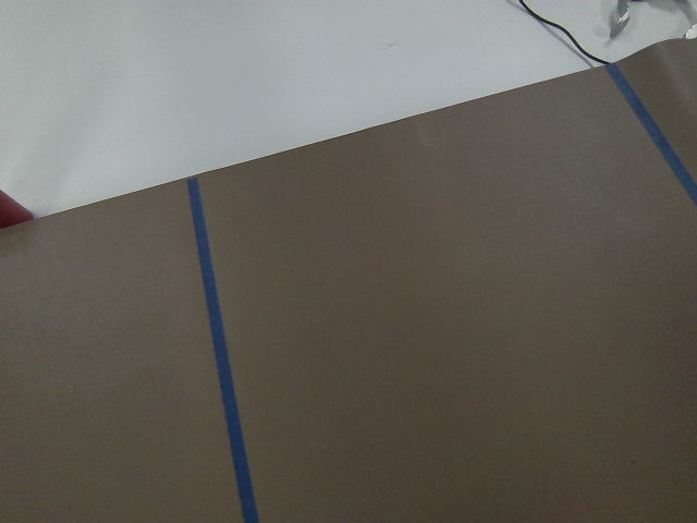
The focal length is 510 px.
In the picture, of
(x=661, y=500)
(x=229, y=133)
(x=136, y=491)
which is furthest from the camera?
(x=229, y=133)

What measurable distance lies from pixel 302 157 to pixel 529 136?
0.668ft

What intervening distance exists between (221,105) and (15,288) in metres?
0.333

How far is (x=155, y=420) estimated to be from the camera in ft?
1.236

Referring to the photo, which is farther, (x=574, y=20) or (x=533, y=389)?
(x=574, y=20)

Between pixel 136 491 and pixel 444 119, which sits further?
pixel 444 119

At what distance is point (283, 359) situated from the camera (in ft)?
1.270

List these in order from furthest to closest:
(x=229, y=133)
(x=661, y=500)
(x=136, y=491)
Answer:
(x=229, y=133)
(x=136, y=491)
(x=661, y=500)

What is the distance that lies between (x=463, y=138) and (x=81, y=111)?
20.05 inches

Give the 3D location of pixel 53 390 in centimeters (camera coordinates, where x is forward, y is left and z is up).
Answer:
(39.2, 22.9, -9.8)

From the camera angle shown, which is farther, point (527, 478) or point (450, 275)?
point (450, 275)

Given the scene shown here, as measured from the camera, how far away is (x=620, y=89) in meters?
0.460

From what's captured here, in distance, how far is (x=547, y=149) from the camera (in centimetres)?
44.2

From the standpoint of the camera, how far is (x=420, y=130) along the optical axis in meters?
0.462

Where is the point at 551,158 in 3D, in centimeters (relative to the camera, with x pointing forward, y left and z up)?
(43.8, -17.5, 9.2)

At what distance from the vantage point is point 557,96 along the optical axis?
0.463 m

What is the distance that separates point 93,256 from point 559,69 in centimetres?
55.6

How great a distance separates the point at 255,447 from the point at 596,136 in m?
0.382

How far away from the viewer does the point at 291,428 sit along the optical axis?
0.366 meters

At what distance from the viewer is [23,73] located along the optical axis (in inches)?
27.70

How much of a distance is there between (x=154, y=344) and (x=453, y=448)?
0.788 ft

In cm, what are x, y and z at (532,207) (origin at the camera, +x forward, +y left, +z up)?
(42.1, -15.2, 4.7)

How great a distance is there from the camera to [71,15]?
0.743 metres
